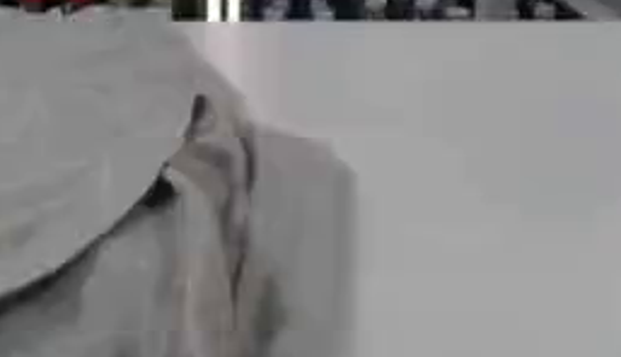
Query: Which one is closer to the lens, pixel column 496, row 211 or pixel column 131, row 338, in this image? Answer in a sentence.
Result: That's pixel column 131, row 338.
Query: Which is the far one, pixel column 189, row 271 or pixel column 95, row 129? Answer in a sentence.
Result: The farther one is pixel column 95, row 129.
Query: How far from the camera would you say pixel column 211, row 78 is? I need it in inches. Answer in a sentence.
Result: It's about 16.5 inches away.
